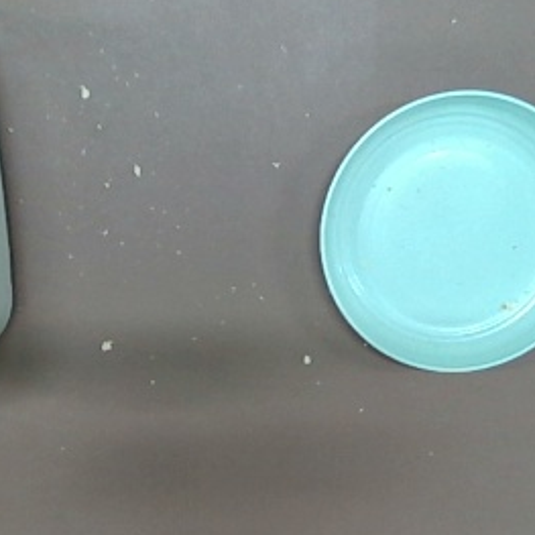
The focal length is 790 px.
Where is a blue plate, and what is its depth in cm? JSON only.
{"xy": [462, 204], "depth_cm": 56.4}
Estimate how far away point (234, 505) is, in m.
0.621
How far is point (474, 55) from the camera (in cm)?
54.8
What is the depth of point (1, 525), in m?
0.628
